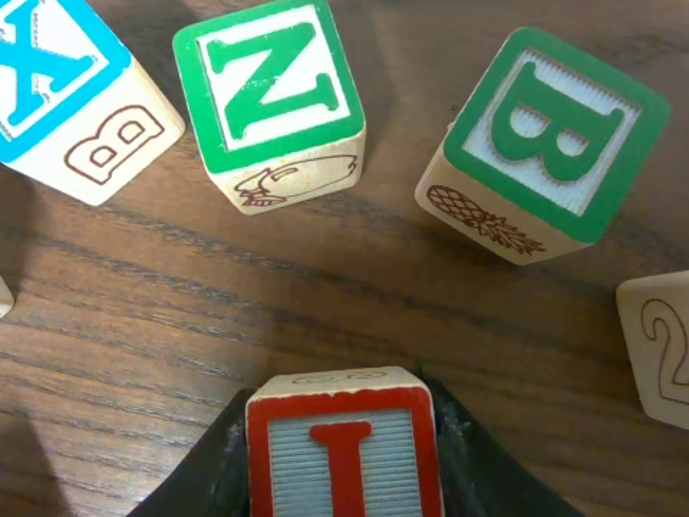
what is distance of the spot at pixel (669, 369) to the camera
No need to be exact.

Approximately 0.09m.

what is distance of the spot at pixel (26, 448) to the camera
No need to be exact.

Approximately 0.10m.

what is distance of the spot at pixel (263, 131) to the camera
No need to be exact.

Approximately 0.08m.

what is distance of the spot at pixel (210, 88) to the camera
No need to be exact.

Approximately 0.08m.

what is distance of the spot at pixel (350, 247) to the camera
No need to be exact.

Approximately 0.11m.

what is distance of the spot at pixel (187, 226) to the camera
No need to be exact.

Approximately 0.11m.

